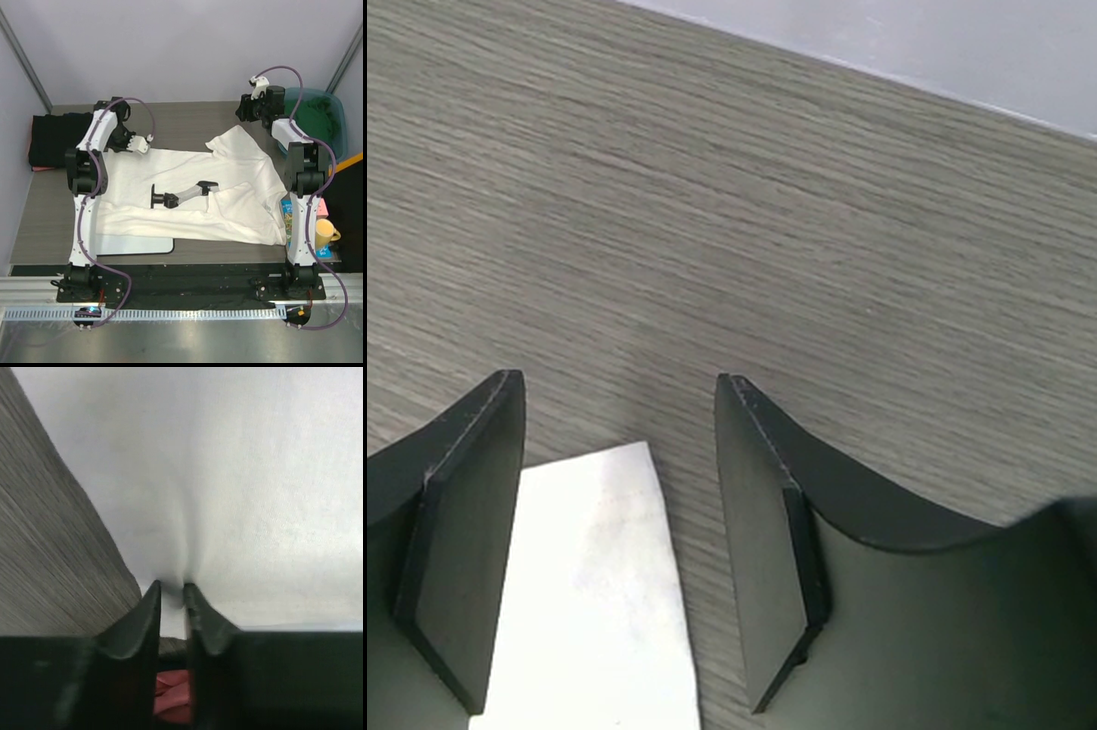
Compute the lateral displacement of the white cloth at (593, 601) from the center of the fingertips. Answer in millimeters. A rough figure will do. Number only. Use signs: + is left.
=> 8
